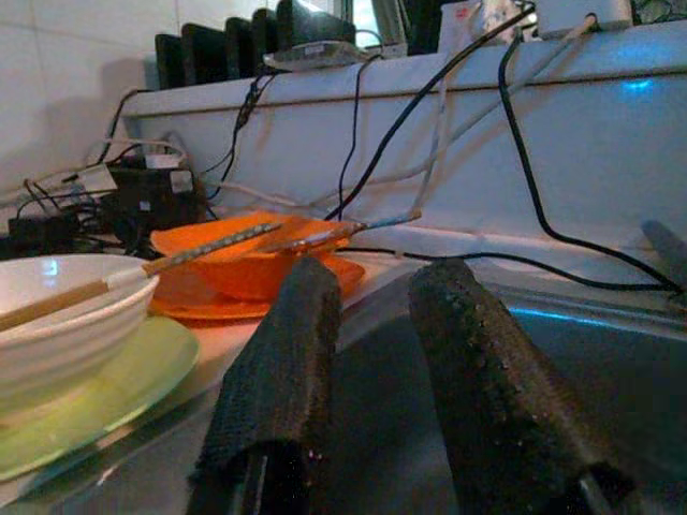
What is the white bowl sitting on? A light green plate
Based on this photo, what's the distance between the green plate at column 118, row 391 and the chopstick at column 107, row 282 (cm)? 6.5 cm.
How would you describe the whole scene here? A gripper with two dark, textured fingers points toward a white ledge with black and white cables running over it. On the left, a white bowl and an orange bowl sit on plates, with long thin utensils resting on them. Dark boxy objects and tangled wires fill the back left, and a shiny grey metallic surface lies below the gripper.
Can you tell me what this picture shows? Two dark gripper fingers reach over a metallic surface, with bowls on plates to the left and cables hanging along a white ledge behind.
